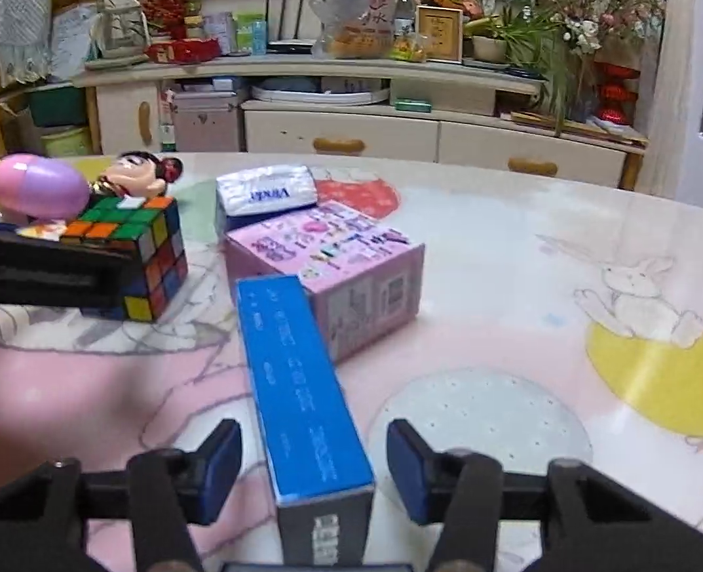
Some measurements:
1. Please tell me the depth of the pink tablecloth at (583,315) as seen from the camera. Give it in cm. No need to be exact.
25 centimeters.
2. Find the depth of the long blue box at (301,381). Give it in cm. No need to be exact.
13 centimeters.
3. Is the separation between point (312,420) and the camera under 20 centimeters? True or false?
True.
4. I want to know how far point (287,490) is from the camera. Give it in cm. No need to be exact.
10 centimeters.
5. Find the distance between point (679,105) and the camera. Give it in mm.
985 millimeters.
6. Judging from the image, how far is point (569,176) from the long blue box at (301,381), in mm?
1268 millimeters.
